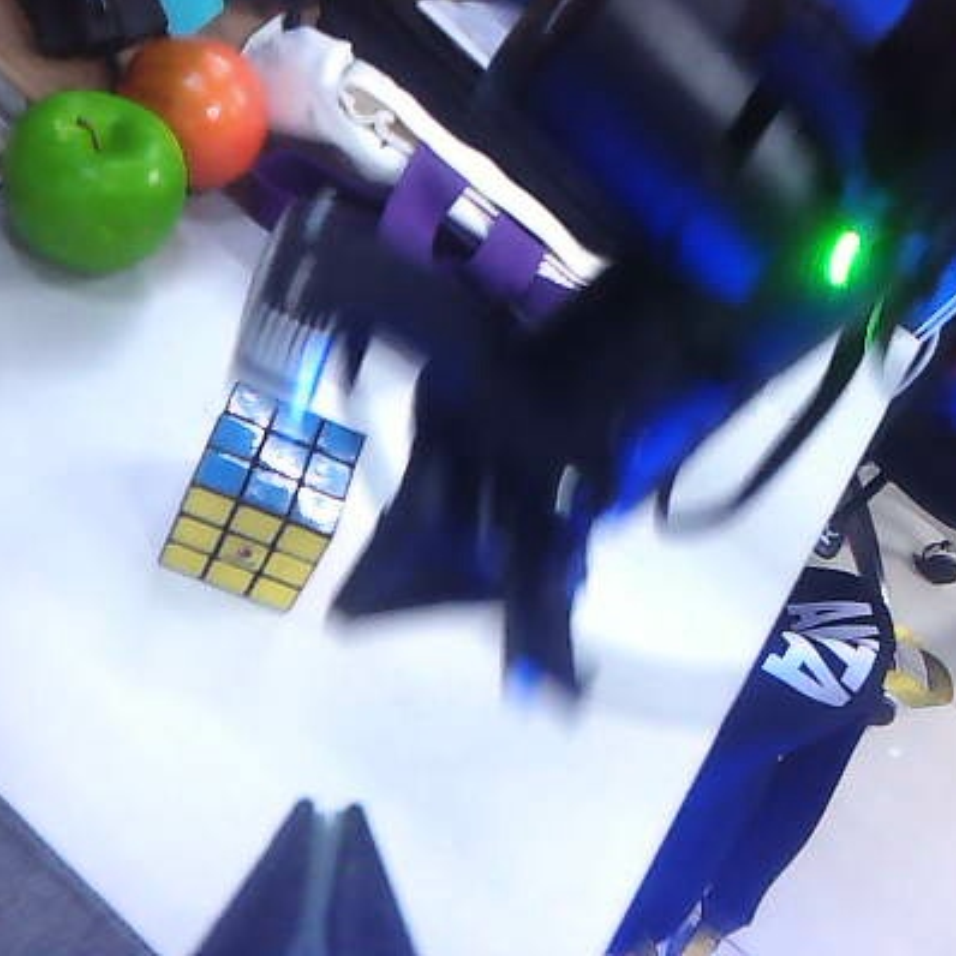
Is the apple near (94, 176) leftward or rightward of the gripper?
Answer: left
please estimate depth for the apple near (94, 176)
Answer in centimetres. Leave out the unit.
Answer: 46.9
